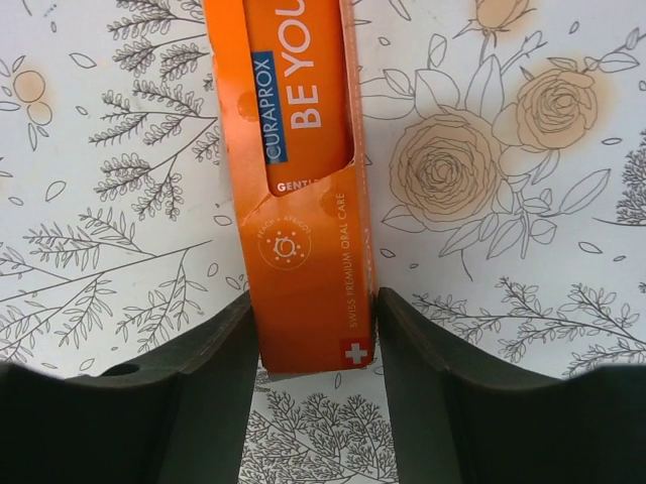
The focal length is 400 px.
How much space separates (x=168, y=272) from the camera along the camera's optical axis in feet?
0.52

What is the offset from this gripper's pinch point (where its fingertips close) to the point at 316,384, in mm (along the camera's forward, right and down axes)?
(16, -2, 38)

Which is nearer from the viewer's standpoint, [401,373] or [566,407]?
[566,407]

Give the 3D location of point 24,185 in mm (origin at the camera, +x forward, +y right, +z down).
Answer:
(156, -119, -25)

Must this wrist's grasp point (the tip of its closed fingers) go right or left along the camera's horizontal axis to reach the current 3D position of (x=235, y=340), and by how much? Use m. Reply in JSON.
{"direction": "left", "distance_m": 0.021}

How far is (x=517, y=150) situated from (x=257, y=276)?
0.10m

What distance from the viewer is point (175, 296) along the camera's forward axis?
0.16 meters

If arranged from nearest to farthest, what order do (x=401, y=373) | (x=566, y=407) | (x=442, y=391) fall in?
(x=566, y=407), (x=442, y=391), (x=401, y=373)

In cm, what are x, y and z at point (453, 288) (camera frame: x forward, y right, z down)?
(15.1, 5.0, 1.6)

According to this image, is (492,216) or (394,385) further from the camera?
(492,216)

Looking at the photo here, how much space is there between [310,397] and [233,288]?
56 mm

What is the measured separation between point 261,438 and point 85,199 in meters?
0.12

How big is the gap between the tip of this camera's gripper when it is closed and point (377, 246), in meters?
0.03

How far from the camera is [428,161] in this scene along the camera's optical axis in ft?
0.46

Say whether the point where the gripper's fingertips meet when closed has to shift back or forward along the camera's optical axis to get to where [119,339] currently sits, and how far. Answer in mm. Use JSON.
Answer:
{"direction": "forward", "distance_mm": 19}

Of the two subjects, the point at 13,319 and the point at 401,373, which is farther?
the point at 13,319

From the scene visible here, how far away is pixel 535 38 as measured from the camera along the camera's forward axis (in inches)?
5.12

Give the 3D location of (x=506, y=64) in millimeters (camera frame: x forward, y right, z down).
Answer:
(132, 62, -61)

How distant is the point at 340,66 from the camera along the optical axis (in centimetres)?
11.4

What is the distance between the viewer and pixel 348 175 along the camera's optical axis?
0.12 metres

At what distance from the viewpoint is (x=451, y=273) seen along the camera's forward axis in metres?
0.15

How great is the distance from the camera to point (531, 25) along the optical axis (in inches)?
5.09

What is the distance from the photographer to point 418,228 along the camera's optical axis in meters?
0.15

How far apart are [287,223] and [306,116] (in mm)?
32

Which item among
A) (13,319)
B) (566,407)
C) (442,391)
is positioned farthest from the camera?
(13,319)

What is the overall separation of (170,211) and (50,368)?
94mm

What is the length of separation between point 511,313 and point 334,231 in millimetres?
81
